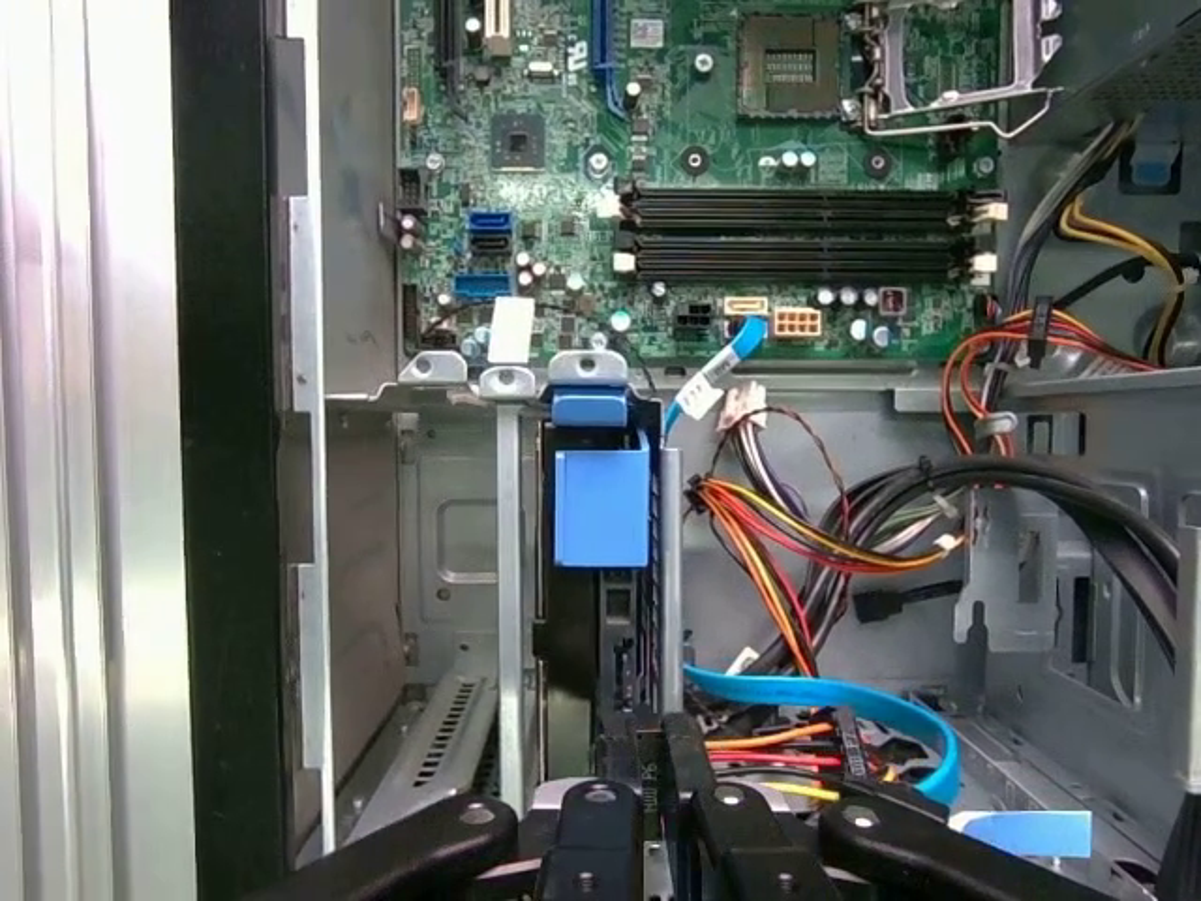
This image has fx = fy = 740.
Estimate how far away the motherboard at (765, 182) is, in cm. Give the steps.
True span ~ 24.4 cm
Edges: (398, 182), (995, 182)
Apparent span = 995 - 398 = 597 px
Distance from the camera = focal length * true span / apparent span = 740 * 24.4 / 597 = 30.2 cm
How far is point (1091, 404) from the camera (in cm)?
24.9
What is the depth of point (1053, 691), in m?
0.272
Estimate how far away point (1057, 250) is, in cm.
31.6
